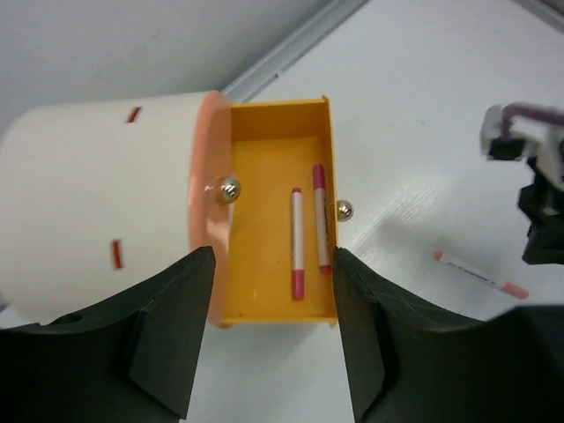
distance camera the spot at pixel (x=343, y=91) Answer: approximately 546 millimeters
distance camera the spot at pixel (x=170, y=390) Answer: approximately 96 millimeters
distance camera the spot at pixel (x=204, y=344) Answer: approximately 461 millimeters
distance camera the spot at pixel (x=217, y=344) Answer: approximately 459 millimeters
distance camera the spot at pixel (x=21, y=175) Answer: approximately 264 millimeters
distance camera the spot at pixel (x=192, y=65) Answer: approximately 515 millimeters
